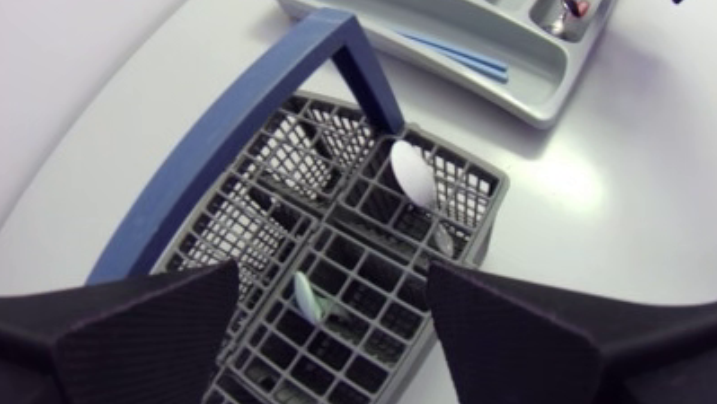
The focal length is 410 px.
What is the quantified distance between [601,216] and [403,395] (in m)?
0.203

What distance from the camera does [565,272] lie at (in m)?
0.275

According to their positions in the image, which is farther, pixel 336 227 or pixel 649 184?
pixel 649 184

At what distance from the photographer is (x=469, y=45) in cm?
37.5

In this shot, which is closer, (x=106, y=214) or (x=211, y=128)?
(x=211, y=128)

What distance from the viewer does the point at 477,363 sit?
80 millimetres

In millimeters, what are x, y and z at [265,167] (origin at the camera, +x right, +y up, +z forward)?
(-54, 19, 230)

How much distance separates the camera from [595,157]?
302mm

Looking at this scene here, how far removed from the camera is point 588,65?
0.336 m

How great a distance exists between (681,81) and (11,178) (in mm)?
875

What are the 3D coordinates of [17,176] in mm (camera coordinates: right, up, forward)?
(-520, 25, 462)

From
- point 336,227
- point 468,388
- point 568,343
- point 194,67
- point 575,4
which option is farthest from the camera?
point 194,67

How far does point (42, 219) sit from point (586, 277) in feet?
2.047

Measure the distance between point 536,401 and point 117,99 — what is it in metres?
0.591

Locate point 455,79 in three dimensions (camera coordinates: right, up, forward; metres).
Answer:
(0.086, 0.106, 0.339)

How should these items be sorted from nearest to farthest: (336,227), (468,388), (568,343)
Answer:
(568,343) < (468,388) < (336,227)

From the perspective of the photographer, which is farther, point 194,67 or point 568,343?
point 194,67

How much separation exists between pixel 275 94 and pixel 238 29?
0.419 metres

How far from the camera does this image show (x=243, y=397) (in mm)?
184

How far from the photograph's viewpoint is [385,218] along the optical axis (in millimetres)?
213

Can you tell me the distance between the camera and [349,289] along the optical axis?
8.07 inches

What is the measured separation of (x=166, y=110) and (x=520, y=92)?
1.304 ft

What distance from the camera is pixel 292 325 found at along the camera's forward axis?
19.0cm
